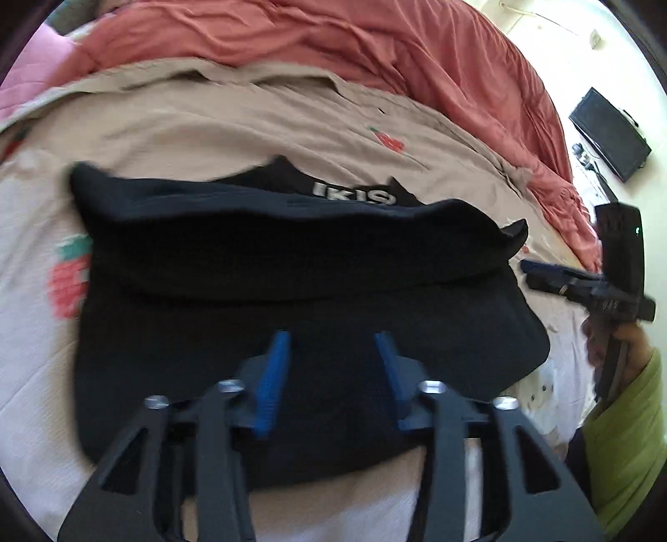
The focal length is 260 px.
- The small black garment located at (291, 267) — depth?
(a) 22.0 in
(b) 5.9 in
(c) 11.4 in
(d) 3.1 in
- b
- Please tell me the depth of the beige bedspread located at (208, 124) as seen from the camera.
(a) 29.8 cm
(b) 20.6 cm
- b
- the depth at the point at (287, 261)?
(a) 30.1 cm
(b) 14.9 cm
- b
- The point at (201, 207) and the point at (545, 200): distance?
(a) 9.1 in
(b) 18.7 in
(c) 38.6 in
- c
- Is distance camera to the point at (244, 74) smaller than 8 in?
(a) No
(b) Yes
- a
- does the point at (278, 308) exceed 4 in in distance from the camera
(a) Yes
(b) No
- a
